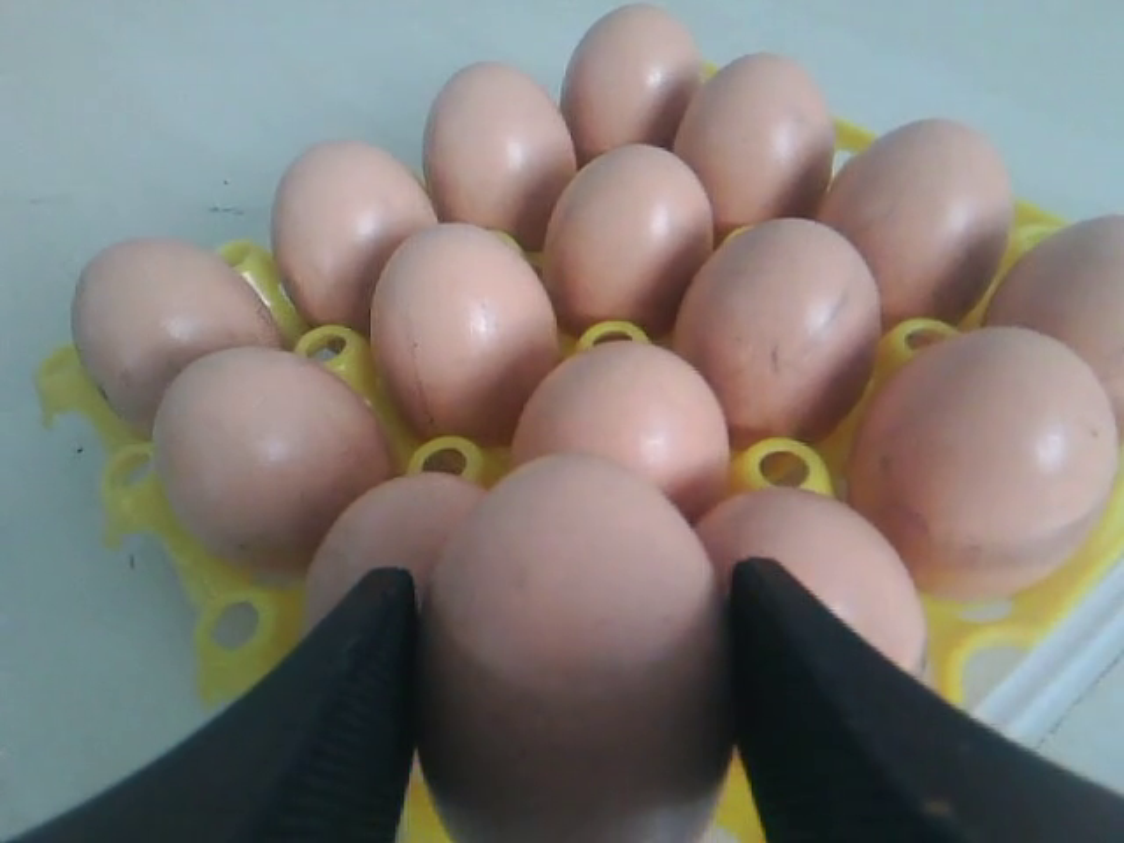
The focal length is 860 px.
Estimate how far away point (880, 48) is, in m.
0.364
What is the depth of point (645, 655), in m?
0.096
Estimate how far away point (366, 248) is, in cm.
20.8
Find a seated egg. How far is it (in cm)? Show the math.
Location: (466, 325)
Edge pixels: (465, 225), (465, 434)
Size in the image = 434 - 225 = 209 px
Physical size ~ 4.5 cm
Distance = focal length * physical size / size in the image = 860 * 4.5 / 209 = 18.5 cm
